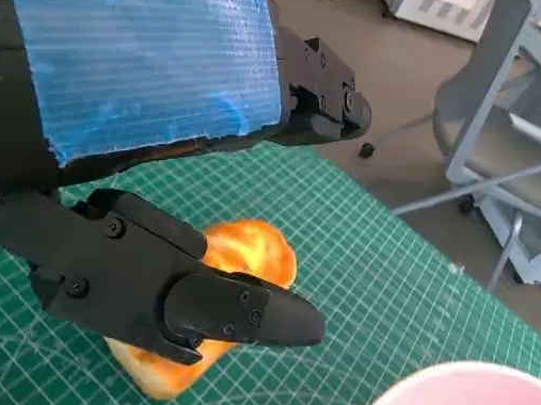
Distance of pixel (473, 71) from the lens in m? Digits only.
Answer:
0.985
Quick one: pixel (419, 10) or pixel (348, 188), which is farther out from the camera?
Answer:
pixel (419, 10)
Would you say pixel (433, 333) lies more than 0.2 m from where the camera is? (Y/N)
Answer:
Y.
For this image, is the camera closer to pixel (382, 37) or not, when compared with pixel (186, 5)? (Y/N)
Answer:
N.
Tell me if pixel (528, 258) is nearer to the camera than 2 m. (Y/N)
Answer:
Y.
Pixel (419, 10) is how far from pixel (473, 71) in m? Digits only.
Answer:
1.631
